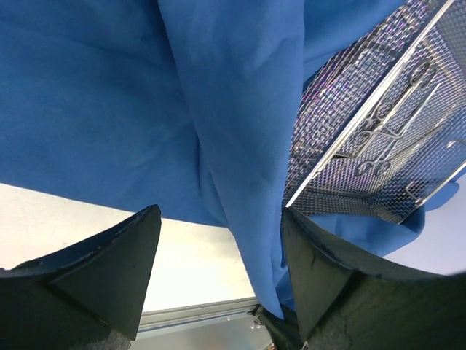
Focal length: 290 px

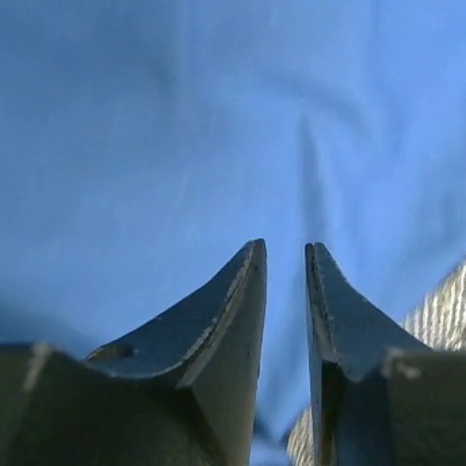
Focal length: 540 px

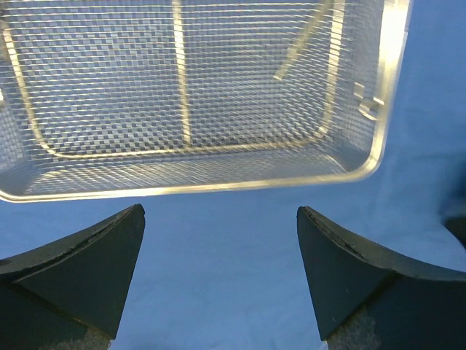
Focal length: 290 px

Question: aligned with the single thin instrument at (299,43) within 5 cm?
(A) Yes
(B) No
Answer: (B)

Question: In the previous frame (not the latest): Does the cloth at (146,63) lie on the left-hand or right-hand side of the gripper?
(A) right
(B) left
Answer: (B)

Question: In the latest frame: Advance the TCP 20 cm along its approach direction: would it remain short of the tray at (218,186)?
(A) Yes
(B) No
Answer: (B)

